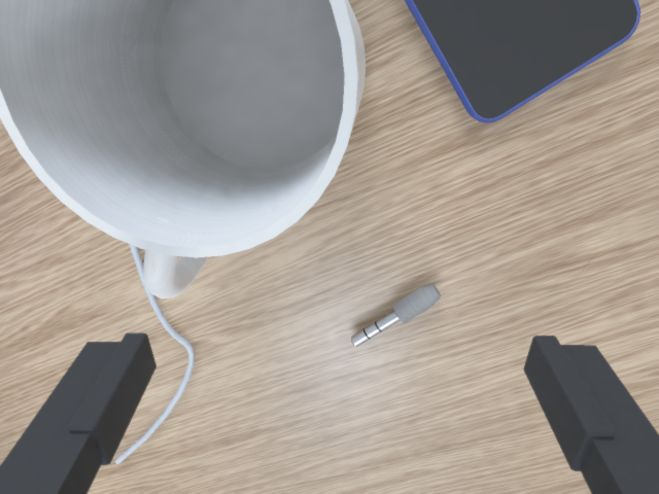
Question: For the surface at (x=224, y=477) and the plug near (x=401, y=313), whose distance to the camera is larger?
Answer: The surface at (x=224, y=477)

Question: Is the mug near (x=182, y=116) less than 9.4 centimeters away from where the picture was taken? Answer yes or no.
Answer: No

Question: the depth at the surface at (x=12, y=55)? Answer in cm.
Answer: 11.2 centimeters

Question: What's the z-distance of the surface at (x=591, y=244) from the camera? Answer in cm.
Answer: 20.8 centimeters

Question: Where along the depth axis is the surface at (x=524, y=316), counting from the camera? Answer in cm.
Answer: 22.7 centimeters

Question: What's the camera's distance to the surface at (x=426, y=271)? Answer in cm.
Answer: 22.2 centimeters

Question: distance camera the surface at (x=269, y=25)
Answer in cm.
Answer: 18.0 centimeters

